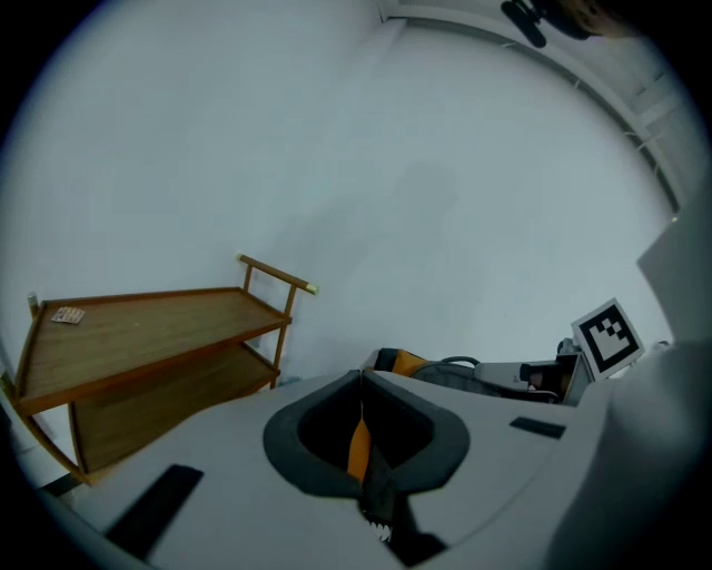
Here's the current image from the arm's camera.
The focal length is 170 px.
Q1. Tell me the distance from the camera to the spot at pixel (513,263). A rough figure will do.
A1. 49 centimetres

Q2. Could you tell me how far apart the spot at pixel (437,194) and the spot at pixel (378,316) really are? A rough figure will do.
A2. 52 centimetres

Q3. In this picture, how far from the camera is the spot at pixel (368,137)? A rough figure will do.
A3. 58 centimetres

Q4. What is the depth value of the spot at pixel (437,194)? A rough figure will do.
A4. 55 centimetres

Q5. The spot at pixel (378,316) closer than 31 centimetres to the lens? Yes or no?
A5. No

